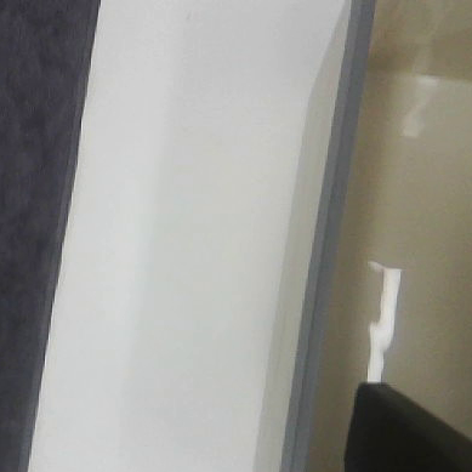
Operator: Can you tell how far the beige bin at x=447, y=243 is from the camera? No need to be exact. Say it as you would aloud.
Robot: sixteen inches
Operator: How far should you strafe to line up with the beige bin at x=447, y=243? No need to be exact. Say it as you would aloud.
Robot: eight inches right
